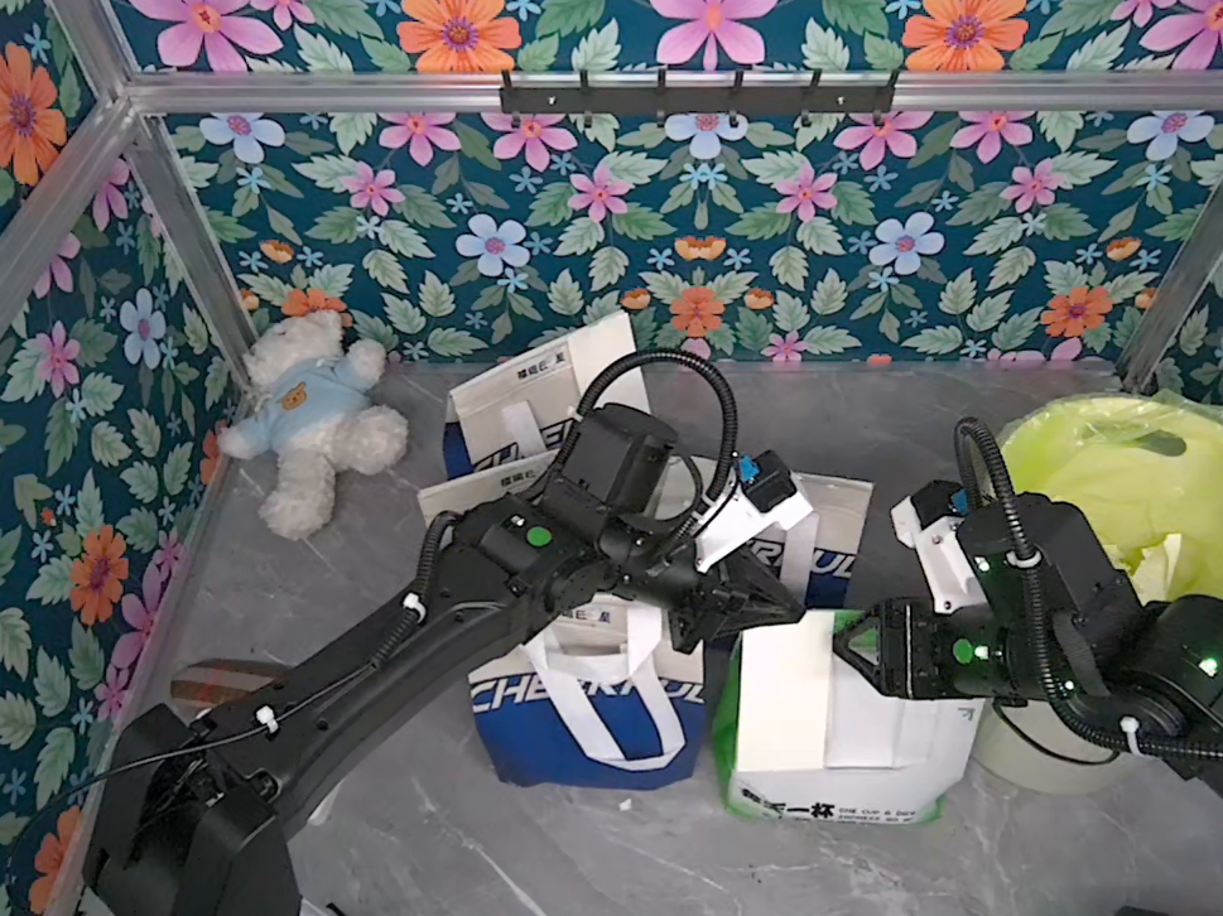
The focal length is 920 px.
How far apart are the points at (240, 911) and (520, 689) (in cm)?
35.2
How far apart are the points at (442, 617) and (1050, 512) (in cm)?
34.5
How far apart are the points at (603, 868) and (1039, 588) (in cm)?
52.8
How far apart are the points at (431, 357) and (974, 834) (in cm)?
86.8
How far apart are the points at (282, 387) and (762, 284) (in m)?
0.598
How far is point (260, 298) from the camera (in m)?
1.182
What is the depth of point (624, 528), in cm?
64.8
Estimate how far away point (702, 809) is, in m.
0.875
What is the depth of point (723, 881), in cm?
83.2
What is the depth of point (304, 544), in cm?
105.3
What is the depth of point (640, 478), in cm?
61.5
